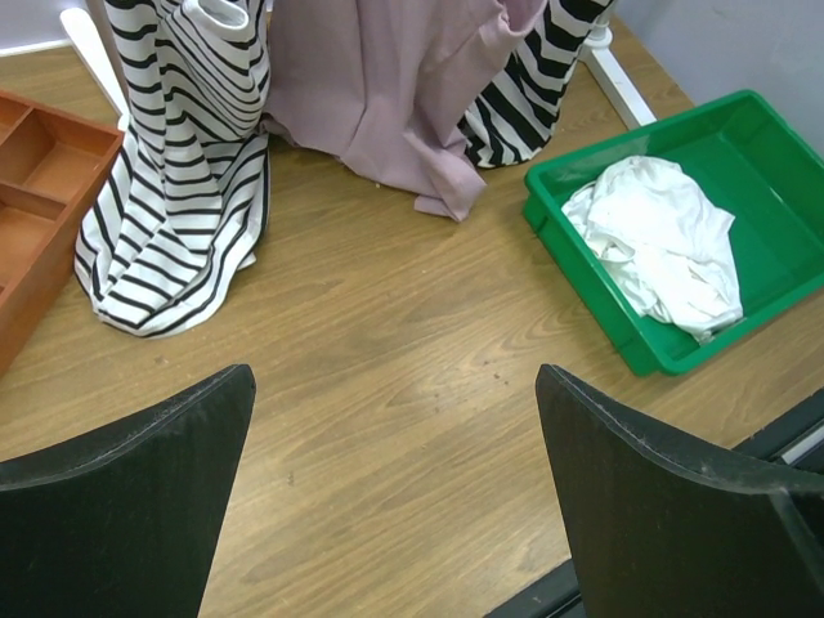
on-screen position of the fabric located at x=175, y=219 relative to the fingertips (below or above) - Above.
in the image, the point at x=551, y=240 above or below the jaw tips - Above.
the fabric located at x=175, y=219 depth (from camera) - 0.444 metres.
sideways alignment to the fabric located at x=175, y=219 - Left 0.206 metres.
